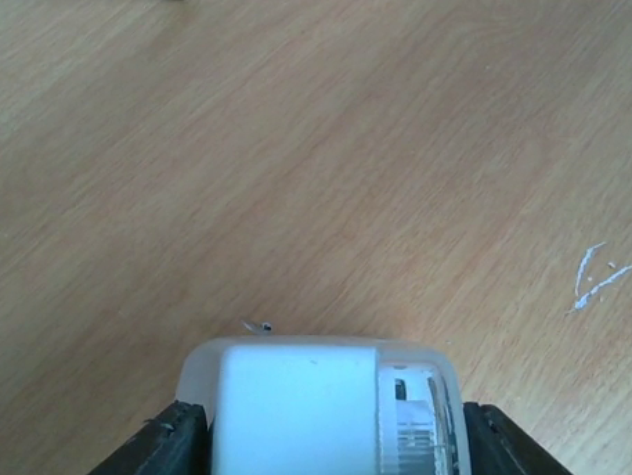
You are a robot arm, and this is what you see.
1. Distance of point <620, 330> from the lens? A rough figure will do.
286 mm
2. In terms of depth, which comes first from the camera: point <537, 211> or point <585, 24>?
Point <537, 211>
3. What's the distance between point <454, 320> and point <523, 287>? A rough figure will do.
44 mm
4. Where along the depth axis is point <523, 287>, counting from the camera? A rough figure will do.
292 mm
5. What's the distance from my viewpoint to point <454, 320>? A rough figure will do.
285 mm
